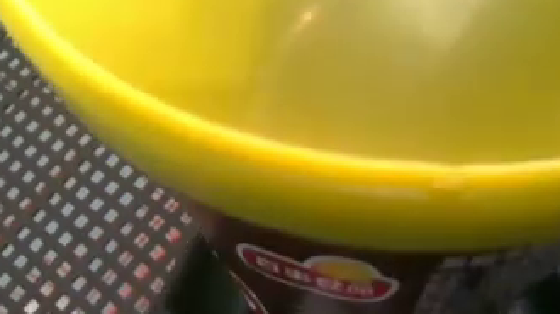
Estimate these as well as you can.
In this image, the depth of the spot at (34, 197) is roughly 295 mm.
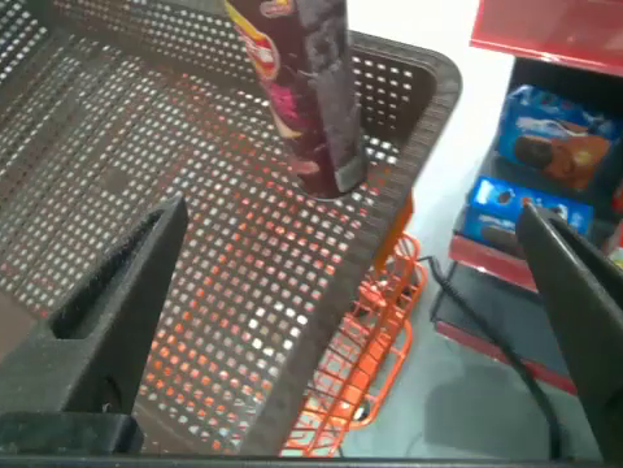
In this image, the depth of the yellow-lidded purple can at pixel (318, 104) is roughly 244 mm.
